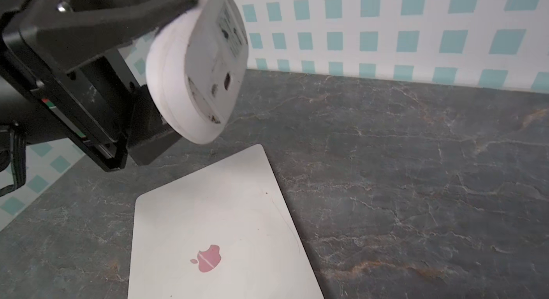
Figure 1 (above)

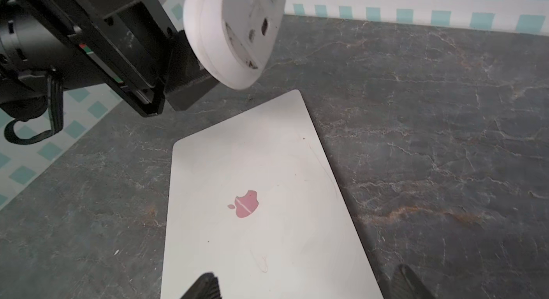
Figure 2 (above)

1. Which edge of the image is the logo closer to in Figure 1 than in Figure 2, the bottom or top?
bottom
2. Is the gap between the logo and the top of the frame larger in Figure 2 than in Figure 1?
no
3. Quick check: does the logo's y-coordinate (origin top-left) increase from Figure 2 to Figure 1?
yes
